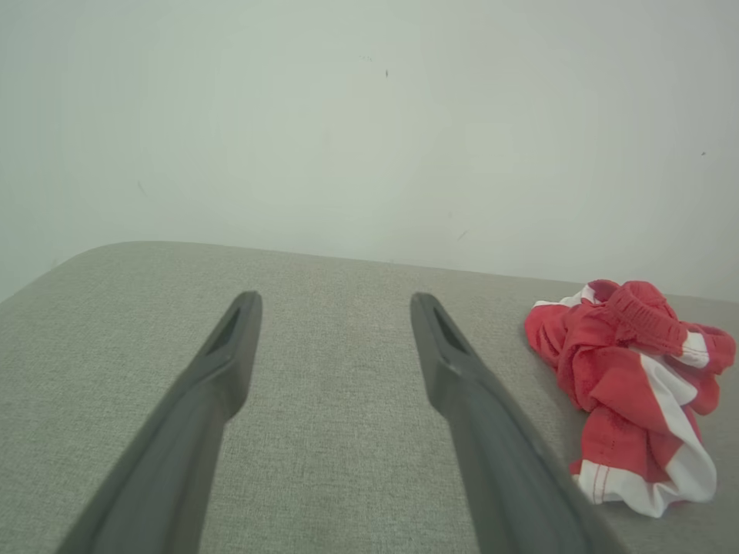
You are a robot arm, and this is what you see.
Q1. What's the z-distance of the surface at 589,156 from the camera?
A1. 678 millimetres

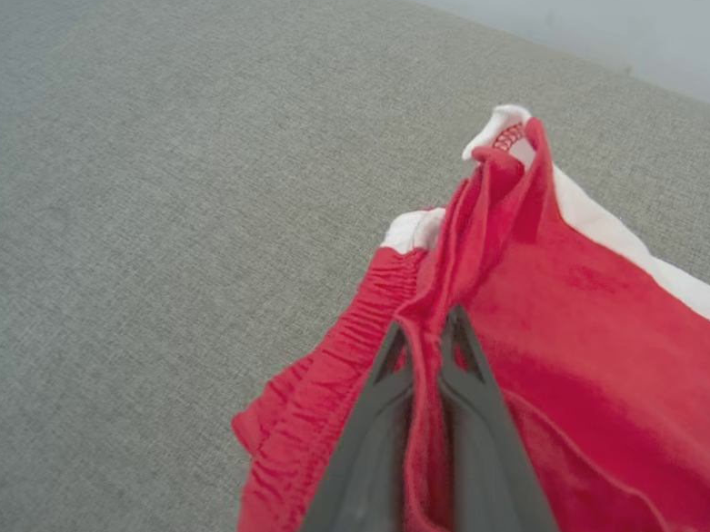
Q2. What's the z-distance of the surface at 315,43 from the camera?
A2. 288 millimetres

